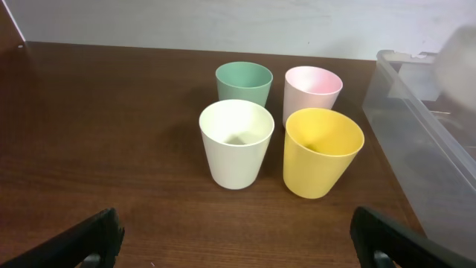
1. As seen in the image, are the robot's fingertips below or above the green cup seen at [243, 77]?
In the image, the robot's fingertips are below the green cup seen at [243, 77].
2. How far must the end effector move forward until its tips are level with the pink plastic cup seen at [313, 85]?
0.286 m in the pointing direction.
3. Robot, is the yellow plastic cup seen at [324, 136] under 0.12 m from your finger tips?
Nope.
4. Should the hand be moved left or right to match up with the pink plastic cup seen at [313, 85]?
My answer: right.
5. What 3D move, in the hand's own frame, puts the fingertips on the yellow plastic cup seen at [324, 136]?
It's 0.102 m to the right, 0.056 m down and 0.186 m forward in the gripper's frame.
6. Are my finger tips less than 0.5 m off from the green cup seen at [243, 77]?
Yep.
